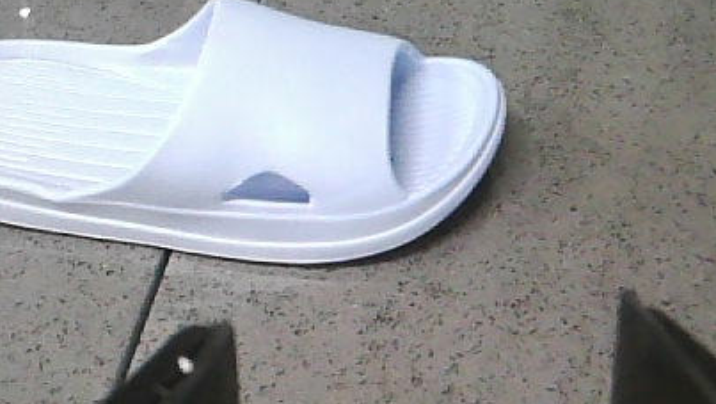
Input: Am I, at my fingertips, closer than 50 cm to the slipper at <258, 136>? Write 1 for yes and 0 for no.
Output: 1
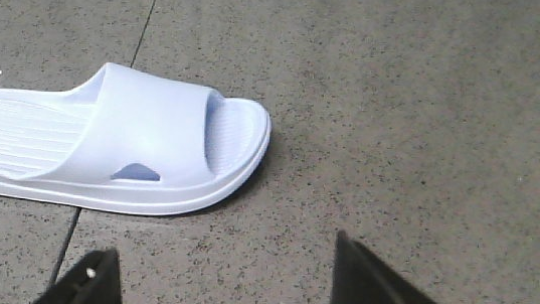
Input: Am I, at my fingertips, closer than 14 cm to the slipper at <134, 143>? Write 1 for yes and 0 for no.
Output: 0
